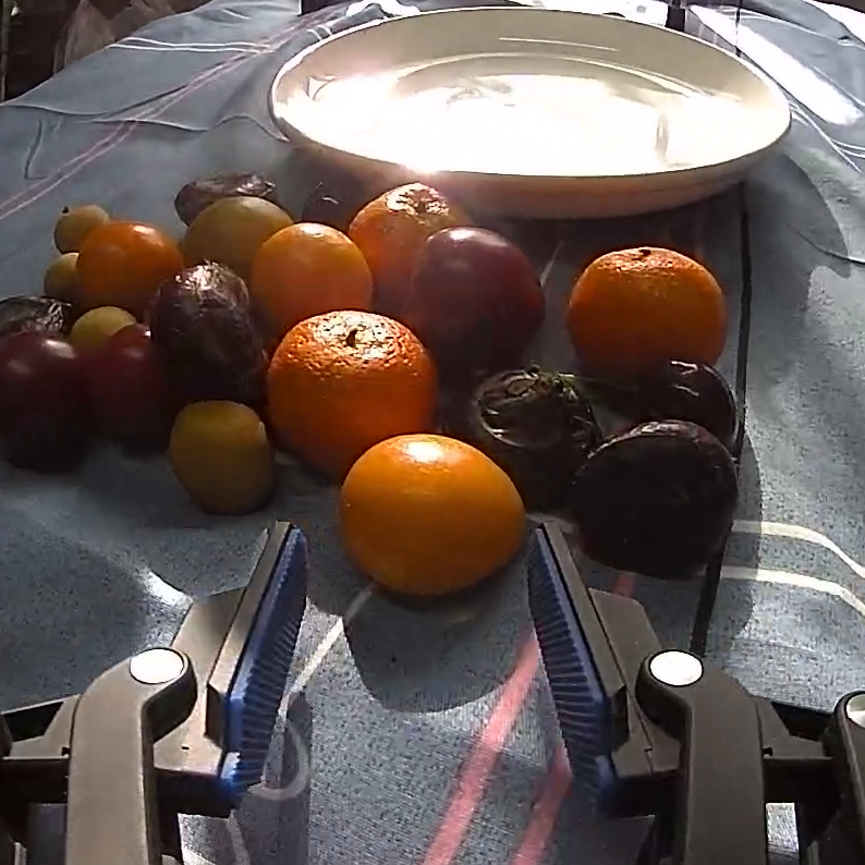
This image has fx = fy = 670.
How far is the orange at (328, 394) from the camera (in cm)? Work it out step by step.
Physical size ≈ 4.2 cm
Edge pixels: (272, 427), (419, 344)
Size in the image = √((419 − 272)² + (427 − 344)²) = 169 px
Distance = focal length × physical size ÷ size in the image = 670 × 4.2 ÷ 169 = 16.7 cm
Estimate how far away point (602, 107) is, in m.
0.331
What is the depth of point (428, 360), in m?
0.168
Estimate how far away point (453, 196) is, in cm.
22.7
